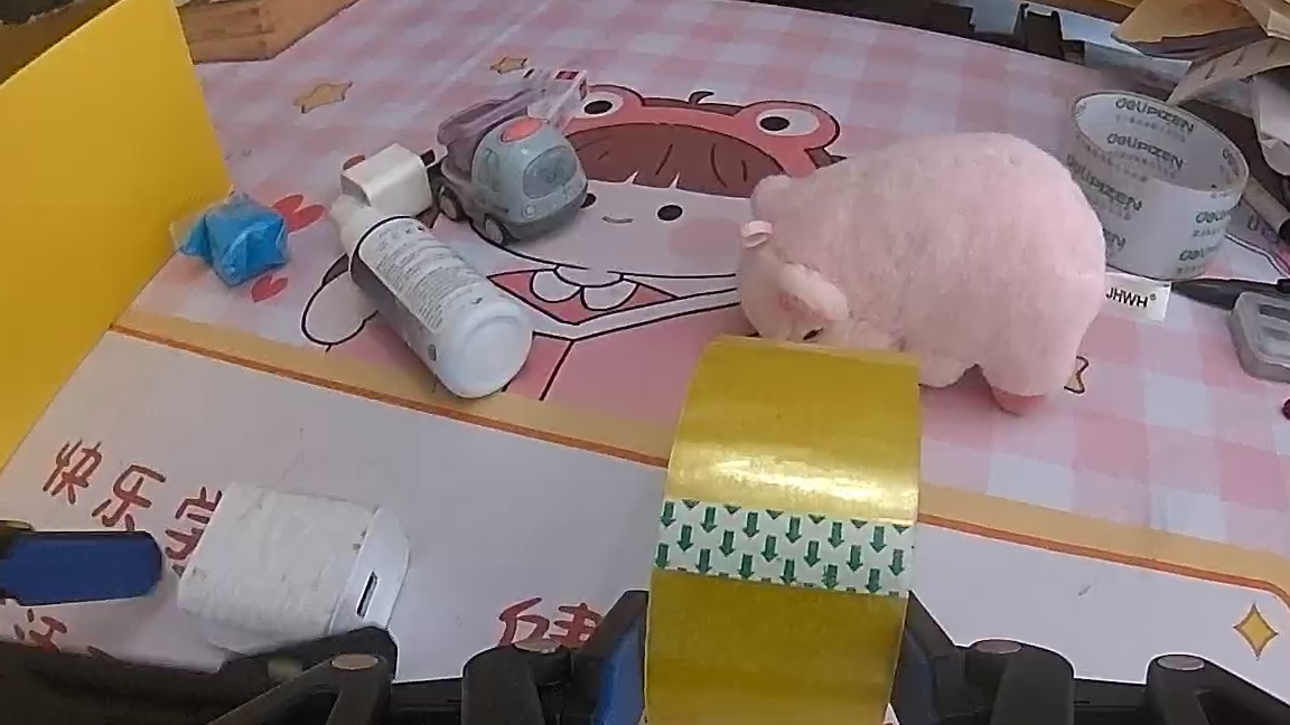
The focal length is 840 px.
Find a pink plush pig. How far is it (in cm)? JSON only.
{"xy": [931, 251], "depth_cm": 21.2}
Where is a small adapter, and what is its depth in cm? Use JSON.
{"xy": [388, 178], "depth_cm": 29.2}
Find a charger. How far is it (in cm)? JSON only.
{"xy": [281, 564], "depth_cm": 17.9}
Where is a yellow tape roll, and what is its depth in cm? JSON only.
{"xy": [791, 474], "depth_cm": 12.1}
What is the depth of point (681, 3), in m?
0.47
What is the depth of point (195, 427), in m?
0.24
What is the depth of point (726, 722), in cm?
12.4
